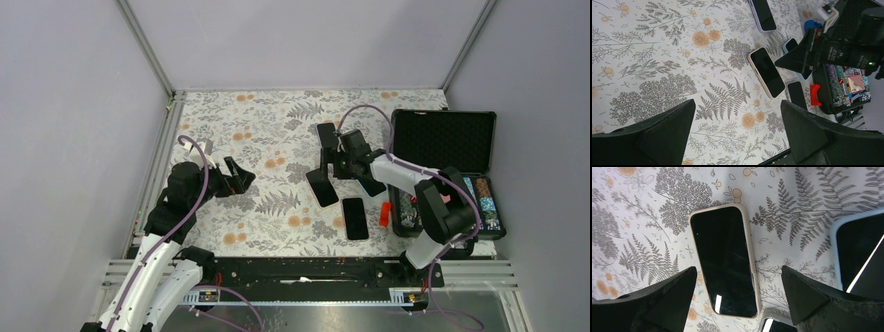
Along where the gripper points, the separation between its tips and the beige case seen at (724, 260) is one inch.
